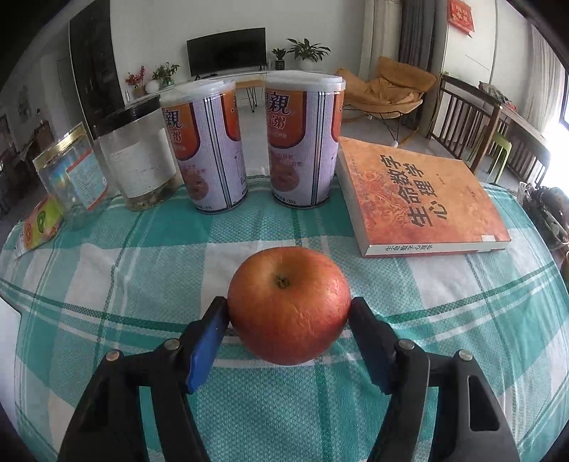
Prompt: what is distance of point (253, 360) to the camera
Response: 121 mm from the camera.

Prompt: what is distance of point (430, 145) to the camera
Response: 1488 mm from the camera.

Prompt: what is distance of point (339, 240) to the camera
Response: 179 mm from the camera.

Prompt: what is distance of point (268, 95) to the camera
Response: 136 mm from the camera.

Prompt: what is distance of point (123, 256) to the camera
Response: 169 mm from the camera.

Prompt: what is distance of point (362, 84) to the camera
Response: 1301 mm from the camera.

